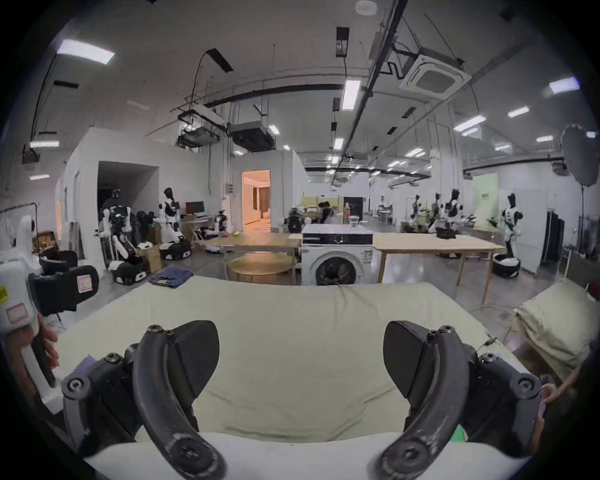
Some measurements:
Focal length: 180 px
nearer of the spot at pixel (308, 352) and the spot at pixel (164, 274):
the spot at pixel (308, 352)
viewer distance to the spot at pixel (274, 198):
6.32 m
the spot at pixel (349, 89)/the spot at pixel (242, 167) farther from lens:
the spot at pixel (242, 167)
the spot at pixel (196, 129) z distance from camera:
4.14 m
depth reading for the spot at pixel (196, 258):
3.43 m
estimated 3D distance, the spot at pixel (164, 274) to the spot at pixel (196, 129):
5.22 m
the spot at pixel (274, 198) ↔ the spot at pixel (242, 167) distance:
1.77 m
